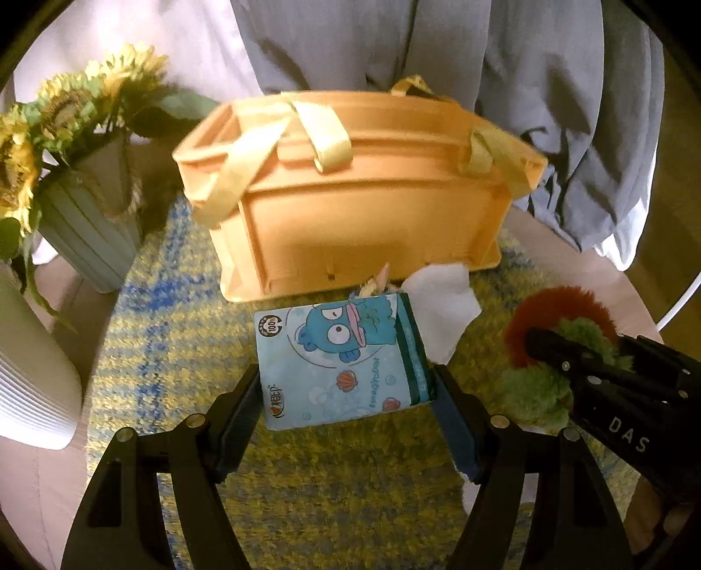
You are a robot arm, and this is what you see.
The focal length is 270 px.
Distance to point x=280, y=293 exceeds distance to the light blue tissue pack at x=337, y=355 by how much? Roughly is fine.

0.12 m.

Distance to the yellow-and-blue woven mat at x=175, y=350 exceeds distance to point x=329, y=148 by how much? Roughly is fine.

0.06 m.

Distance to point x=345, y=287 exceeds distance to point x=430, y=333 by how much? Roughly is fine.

0.03 m.

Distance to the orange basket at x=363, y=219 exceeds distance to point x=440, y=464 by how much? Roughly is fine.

0.04 m.

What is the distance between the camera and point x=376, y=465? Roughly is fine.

0.15 m.

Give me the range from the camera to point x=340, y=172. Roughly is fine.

0.15 m.

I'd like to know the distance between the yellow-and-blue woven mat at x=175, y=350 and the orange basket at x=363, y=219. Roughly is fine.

0.19 m.

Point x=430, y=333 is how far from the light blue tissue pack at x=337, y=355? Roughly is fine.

0.12 m.

